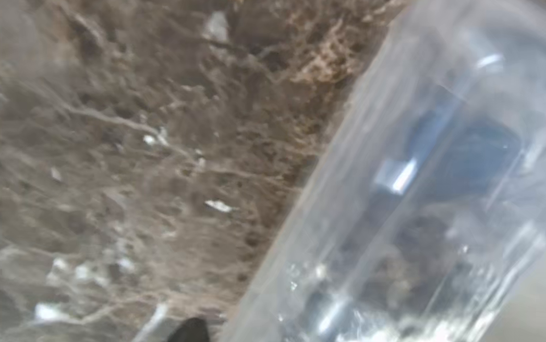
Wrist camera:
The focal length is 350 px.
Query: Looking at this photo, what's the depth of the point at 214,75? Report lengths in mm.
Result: 108 mm.
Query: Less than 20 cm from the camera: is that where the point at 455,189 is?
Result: Yes.
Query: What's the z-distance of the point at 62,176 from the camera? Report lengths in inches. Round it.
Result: 5 in.
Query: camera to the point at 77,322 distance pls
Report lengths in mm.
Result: 137 mm.
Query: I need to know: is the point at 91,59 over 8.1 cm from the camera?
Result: Yes.
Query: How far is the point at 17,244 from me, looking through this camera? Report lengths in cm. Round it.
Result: 14 cm.
